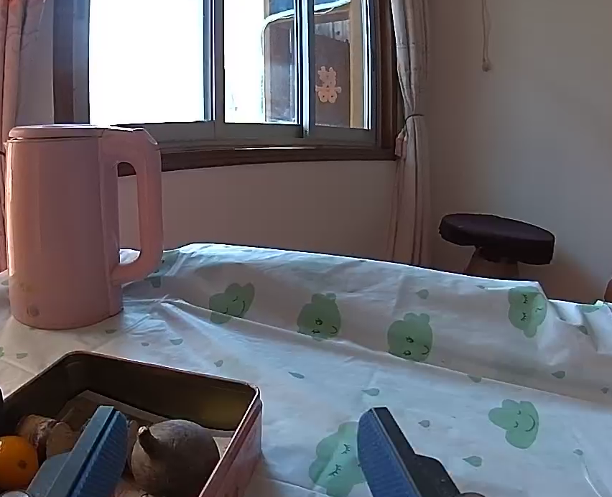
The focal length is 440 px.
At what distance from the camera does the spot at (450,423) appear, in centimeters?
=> Maybe 29.8 cm.
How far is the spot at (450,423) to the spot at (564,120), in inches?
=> Best guess: 92.4 in.
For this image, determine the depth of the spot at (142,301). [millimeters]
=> About 479 mm from the camera.
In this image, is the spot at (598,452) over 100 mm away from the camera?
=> yes
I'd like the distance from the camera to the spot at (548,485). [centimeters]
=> That's 22.8 cm.
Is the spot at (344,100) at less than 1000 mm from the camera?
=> no
